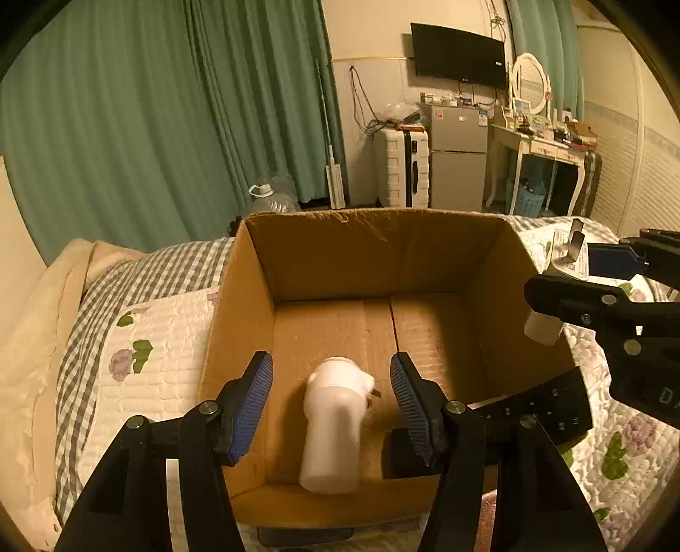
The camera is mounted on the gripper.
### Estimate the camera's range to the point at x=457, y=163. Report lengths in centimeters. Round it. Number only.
135

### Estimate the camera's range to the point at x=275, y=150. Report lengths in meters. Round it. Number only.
1.75

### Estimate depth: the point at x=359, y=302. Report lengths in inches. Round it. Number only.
10

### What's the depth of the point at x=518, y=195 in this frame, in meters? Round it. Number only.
1.38

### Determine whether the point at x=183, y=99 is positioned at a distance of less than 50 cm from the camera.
No

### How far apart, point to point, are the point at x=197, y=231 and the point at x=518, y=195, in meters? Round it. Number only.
2.14

